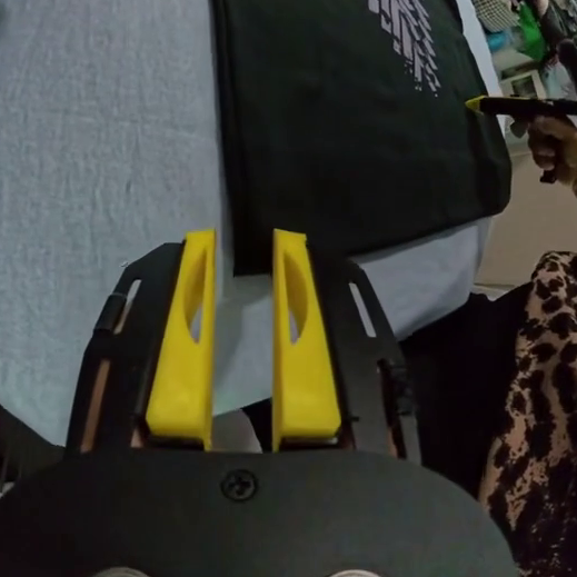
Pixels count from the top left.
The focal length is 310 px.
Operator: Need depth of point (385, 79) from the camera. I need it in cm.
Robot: 27.6
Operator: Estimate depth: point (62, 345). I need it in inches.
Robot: 5.6
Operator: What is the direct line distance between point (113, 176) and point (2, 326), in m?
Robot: 0.104
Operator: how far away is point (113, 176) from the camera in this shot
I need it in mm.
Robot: 146
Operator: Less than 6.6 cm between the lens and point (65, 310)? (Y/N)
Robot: N
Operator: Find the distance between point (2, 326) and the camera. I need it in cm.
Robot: 12.0
